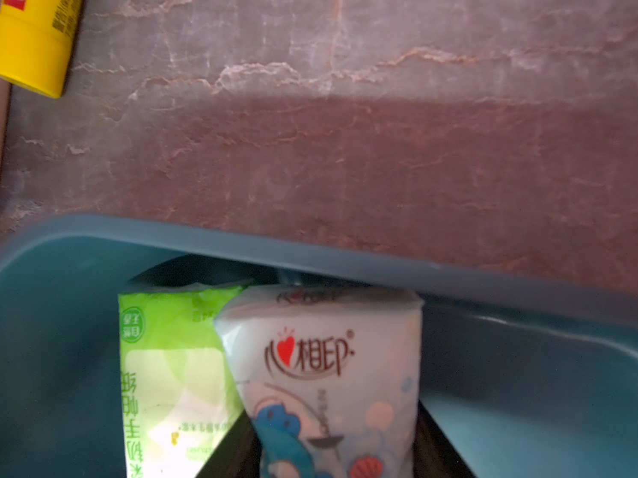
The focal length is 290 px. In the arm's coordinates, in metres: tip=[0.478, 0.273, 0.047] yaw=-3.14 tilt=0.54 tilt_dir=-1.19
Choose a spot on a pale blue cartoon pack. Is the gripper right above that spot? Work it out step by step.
Pale blue cartoon pack: pixel (324, 378)
Going straight down, the gripper lands at: (331, 415)
Error right in the picture ≈ 0.004 m
Error up in the picture ≈ 0.022 m
Picture right, in the arm's axes = (cos(yaw), sin(yaw)) = (cos(-3.14), sin(-3.14)) = (-1.000, -0.002)
Picture up, in the arm's axes = (-sin(yaw), cos(yaw)) = (0.002, -1.000)
Move = error right * picture right + error up * picture up = 0.004 * (-1.000, -0.002) + 0.022 * (0.002, -1.000) = (-0.004, -0.022) m
Goal = tip + move = (0.478, 0.273) + (-0.004, -0.022) = (0.474, 0.251) m
Length of the move = sqrt((-0.004)^2 + (-0.022)^2) = 0.022 m
Lined up (within 0.02 m)? 0.022 >= 0.02, so no
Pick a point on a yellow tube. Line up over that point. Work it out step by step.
Yellow tube: pixel (31, 44)
Going straight down, the gripper lands at: (331, 415)
Error right in the picture ≈ -0.146 m
Error up in the picture ≈ 0.141 m
Picture right, in the arm's axes = (cos(yaw), sin(yaw)) = (cos(-3.14), sin(-3.14)) = (-1.000, -0.002)
Picture up, in the arm's axes = (-sin(yaw), cos(yaw)) = (0.002, -1.000)
Move = error right * picture right + error up * picture up = -0.146 * (-1.000, -0.002) + 0.141 * (0.002, -1.000) = (0.146, -0.141) m
Goal = tip + move = (0.478, 0.273) + (0.146, -0.141) = (0.624, 0.132) m
Length of the move = sqrt(0.146^2 + (-0.141)^2) = 0.203 m
Lined up to begin with (within 0.02 m)? 0.203 >= 0.02, so no
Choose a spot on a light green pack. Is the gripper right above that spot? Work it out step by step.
Light green pack: pixel (164, 378)
Going straight down, the gripper lands at: (331, 415)
Error right in the picture ≈ -0.060 m
Error up in the picture ≈ 0.008 m
Picture right, in the arm's axes = (cos(yaw), sin(yaw)) = (cos(-3.14), sin(-3.14)) = (-1.000, -0.002)
Picture up, in the arm's axes = (-sin(yaw), cos(yaw)) = (0.002, -1.000)
Move = error right * picture right + error up * picture up = -0.060 * (-1.000, -0.002) + 0.008 * (0.002, -1.000) = (0.060, -0.008) m
Goal = tip + move = (0.478, 0.273) + (0.060, -0.008) = (0.538, 0.265) m
Length of the move = sqrt(0.060^2 + (-0.008)^2) = 0.061 m
Lined up (within 0.02 m)? 0.061 >= 0.02, so no
